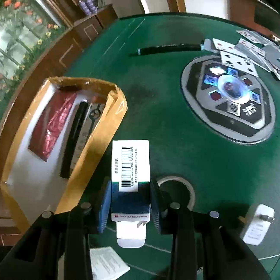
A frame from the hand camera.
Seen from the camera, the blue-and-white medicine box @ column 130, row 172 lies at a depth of 11.3 centimeters.
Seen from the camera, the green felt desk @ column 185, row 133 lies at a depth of 17.4 centimeters.
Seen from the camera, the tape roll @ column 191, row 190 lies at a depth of 14.7 centimeters.
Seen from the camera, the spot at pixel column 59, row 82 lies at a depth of 23.4 centimeters.
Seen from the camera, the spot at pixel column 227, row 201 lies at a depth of 12.8 centimeters.
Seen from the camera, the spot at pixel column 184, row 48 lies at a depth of 22.7 centimeters.
